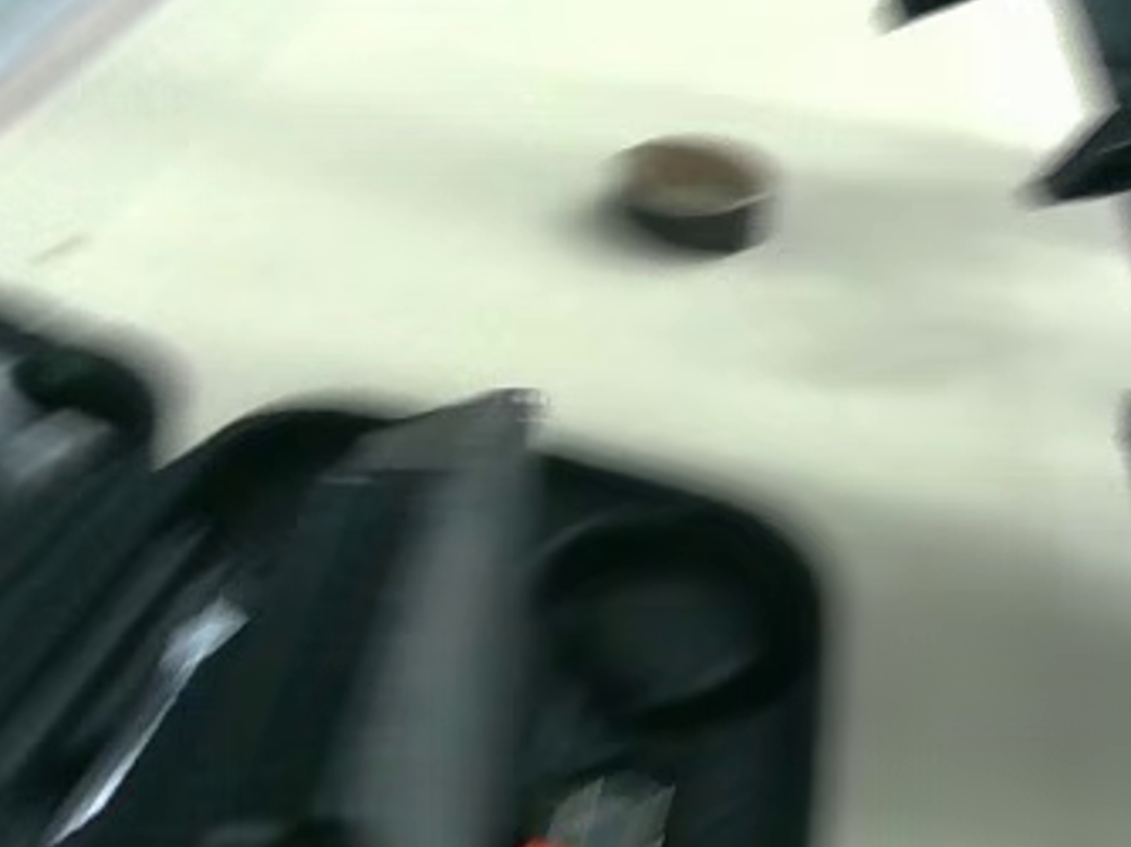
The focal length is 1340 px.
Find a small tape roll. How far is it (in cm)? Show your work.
Location: (697, 194)
Endpoints: (616, 195), (771, 195)
Size in the image = 771 − 616 = 155 px
Real size ≈ 4.9 cm
Depth = focal length × real size / size in the image = 1340 × 4.9 / 155 = 42.4 cm
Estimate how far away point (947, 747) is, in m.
0.274
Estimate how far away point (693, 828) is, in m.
0.228
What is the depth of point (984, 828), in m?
0.259
